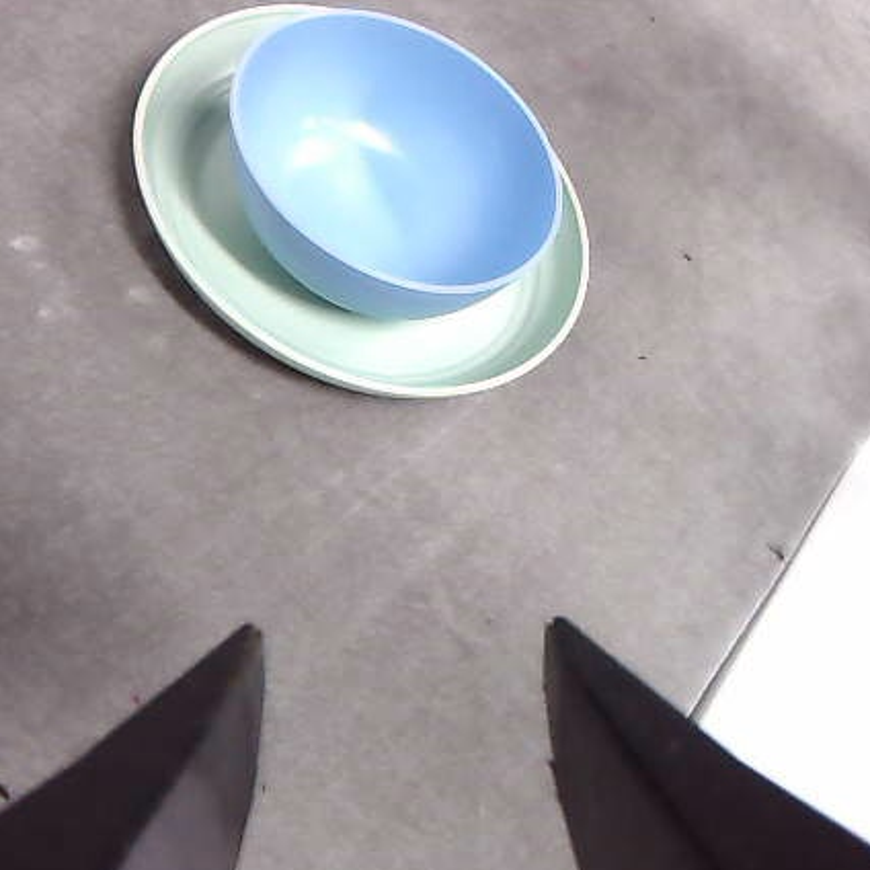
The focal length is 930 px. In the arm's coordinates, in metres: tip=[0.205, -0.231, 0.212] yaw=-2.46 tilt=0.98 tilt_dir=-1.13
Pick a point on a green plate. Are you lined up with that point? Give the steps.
Green plate: pixel (466, 351)
Spot straight below the gripper: (200, 866)
Error right in the picture ≈ 0.089 m
Error up in the picture ≈ 0.206 m
Picture right, in the arm's axes = (cos(yaw), sin(yaw)) = (cos(-2.46), sin(-2.46)) = (-0.777, -0.630)
Picture up, in the arm's axes = (-sin(yaw), cos(yaw)) = (0.630, -0.777)
Move = error right * picture right + error up * picture up = 0.089 * (-0.777, -0.630) + 0.206 * (0.630, -0.777) = (0.061, -0.216) m
New position = tip + move = (0.205, -0.231) + (0.061, -0.216) = (0.266, -0.447) m
Length of the move = sqrt(0.061^2 + (-0.216)^2) = 0.224 m
Lined up (within 0.02 m)? 0.224 >= 0.02, so no
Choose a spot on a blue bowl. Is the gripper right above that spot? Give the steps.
Blue bowl: pixel (403, 187)
Spot straight below the gripper: (200, 866)
Error right in the picture ≈ 0.055 m
Error up in the picture ≈ 0.280 m
Picture right, in the arm's axes = (cos(yaw), sin(yaw)) = (cos(-2.46), sin(-2.46)) = (-0.777, -0.630)
Picture up, in the arm's axes = (-sin(yaw), cos(yaw)) = (0.630, -0.777)
Move = error right * picture right + error up * picture up = 0.055 * (-0.777, -0.630) + 0.280 * (0.630, -0.777) = (0.134, -0.252) m
New position = tip + move = (0.205, -0.231) + (0.134, -0.252) = (0.339, -0.483) m
Length of the move = sqrt(0.134^2 + (-0.252)^2) = 0.285 m
Lined up (within 0.02 m)? 0.285 >= 0.02, so no
